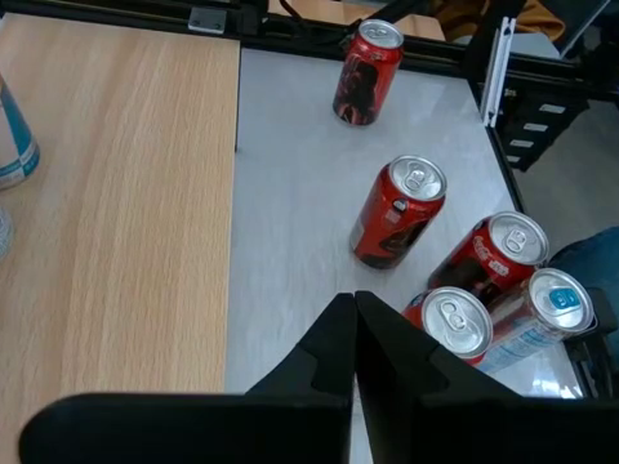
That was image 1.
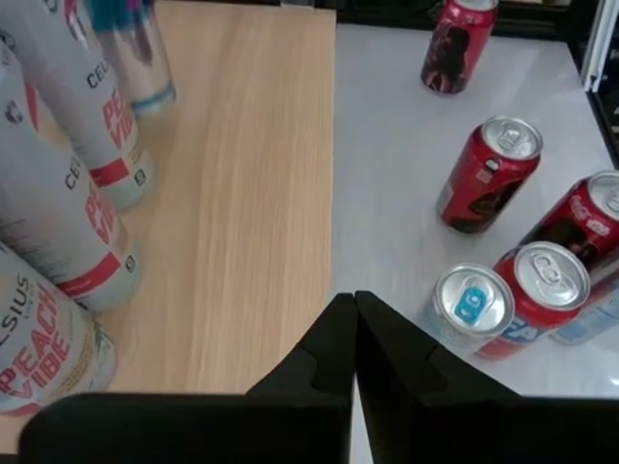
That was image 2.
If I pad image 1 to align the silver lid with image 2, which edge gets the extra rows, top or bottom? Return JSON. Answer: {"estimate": "top"}
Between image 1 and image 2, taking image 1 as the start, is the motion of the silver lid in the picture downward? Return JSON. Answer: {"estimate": "yes"}
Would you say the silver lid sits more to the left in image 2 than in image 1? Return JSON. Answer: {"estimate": "no"}
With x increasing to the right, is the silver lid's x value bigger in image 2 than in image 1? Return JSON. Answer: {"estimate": "yes"}
